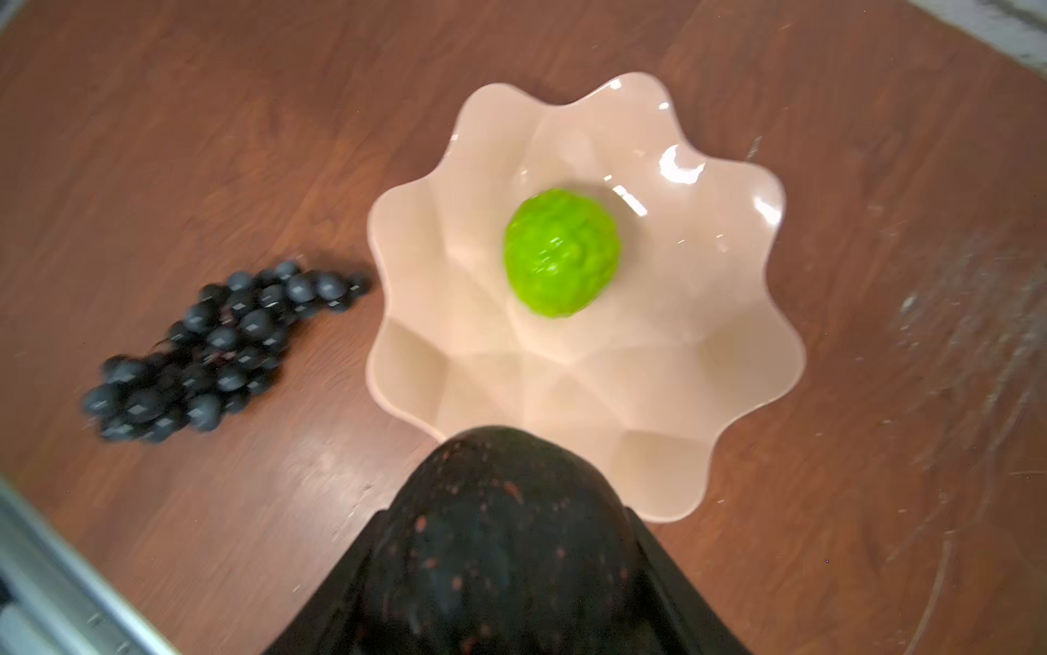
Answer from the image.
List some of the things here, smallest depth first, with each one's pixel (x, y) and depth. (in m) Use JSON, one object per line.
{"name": "green round fruit", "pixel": [562, 247], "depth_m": 0.210}
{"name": "pink scalloped bowl", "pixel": [688, 338], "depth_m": 0.245}
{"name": "black grape bunch", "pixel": [228, 349], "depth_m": 0.249}

